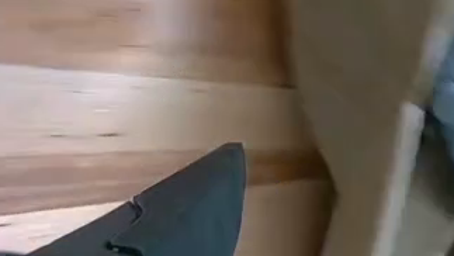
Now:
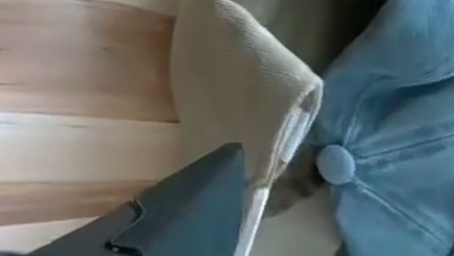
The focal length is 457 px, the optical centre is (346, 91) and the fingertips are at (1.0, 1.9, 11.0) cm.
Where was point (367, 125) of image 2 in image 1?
out of view
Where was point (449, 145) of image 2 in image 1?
out of view
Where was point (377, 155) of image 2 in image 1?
out of view
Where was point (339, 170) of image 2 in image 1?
[453, 108]
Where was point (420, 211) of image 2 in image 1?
out of view
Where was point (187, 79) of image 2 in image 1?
[313, 22]
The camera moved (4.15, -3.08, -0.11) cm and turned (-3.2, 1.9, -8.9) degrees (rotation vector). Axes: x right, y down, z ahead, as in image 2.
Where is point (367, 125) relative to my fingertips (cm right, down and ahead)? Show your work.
Match in image 1: out of view, so can't triangulate
Depth by eye: about 19.0 cm
Right of the camera = (x - centre x) * depth / focal length = (367 - 346) * 19.0 / 457 = 0.9 cm
Down from the camera = (y - centre y) * depth / focal length = (125 - 91) * 19.0 / 457 = 1.4 cm
Offset = (right, down, depth) - fingertips = (0.9, 1.4, 19.0) - (1.0, 1.9, 11.0) = (-0.1, -0.5, 8.0) cm
Between the fingers? no
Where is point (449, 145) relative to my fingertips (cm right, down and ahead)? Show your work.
Match in image 1: out of view, so can't triangulate
Depth by eye: about 19.5 cm
Right of the camera = (x - centre x) * depth / focal length = (449 - 346) * 19.5 / 457 = 4.4 cm
Down from the camera = (y - centre y) * depth / focal length = (145 - 91) * 19.5 / 457 = 2.3 cm
Offset = (right, down, depth) - fingertips = (4.4, 2.3, 19.5) - (1.0, 1.9, 11.0) = (3.4, 0.4, 8.5) cm
Between the fingers? no
